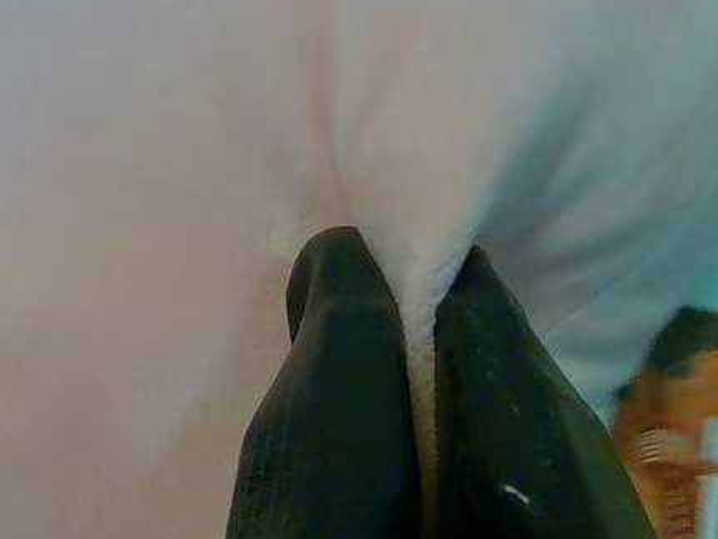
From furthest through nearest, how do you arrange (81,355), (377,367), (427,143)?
(81,355) → (427,143) → (377,367)

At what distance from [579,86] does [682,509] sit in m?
0.132

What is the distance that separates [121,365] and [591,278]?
86 millimetres

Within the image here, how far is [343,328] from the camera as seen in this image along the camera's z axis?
0.069 metres

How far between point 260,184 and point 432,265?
0.050 m

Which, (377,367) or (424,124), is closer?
(377,367)

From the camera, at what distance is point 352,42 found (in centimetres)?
11.1

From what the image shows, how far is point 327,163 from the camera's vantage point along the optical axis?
0.349ft

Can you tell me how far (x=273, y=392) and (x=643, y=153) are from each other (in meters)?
0.081

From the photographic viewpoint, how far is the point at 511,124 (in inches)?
3.68

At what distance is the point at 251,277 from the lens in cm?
11.1

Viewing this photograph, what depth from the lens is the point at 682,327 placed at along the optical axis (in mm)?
213

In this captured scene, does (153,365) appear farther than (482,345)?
Yes

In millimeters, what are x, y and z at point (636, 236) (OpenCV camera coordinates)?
(52, -6, 127)

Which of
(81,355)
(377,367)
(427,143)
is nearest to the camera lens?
(377,367)

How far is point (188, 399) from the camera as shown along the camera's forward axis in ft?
0.334

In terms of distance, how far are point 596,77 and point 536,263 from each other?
32 millimetres

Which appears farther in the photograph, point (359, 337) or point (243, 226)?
point (243, 226)

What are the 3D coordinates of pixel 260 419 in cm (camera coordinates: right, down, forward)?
(-1.0, 1.5, 6.8)

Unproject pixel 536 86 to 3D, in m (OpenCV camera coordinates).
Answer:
(0.027, -0.028, 0.101)

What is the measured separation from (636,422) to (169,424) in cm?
14.6

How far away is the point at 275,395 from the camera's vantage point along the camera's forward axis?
0.068 metres

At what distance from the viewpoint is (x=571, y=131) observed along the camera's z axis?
103mm
